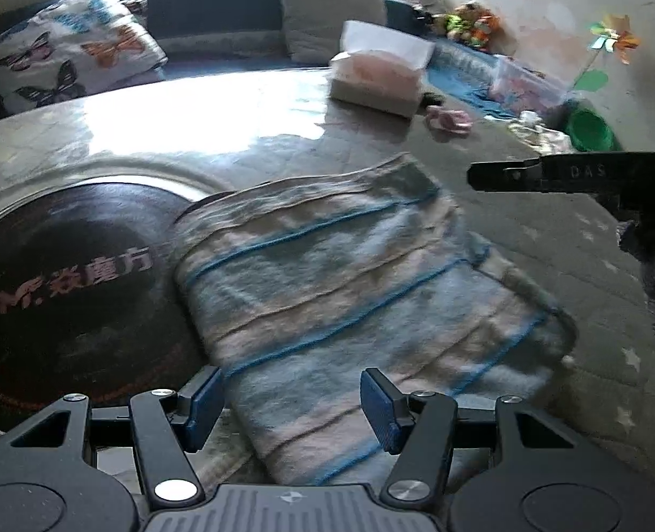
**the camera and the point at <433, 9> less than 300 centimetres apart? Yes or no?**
yes

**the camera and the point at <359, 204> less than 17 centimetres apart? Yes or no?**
no

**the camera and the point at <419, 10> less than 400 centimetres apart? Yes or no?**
yes

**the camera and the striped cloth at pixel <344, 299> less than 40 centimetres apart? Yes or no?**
yes

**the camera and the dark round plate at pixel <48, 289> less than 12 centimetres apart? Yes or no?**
no

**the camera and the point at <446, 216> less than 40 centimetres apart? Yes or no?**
yes

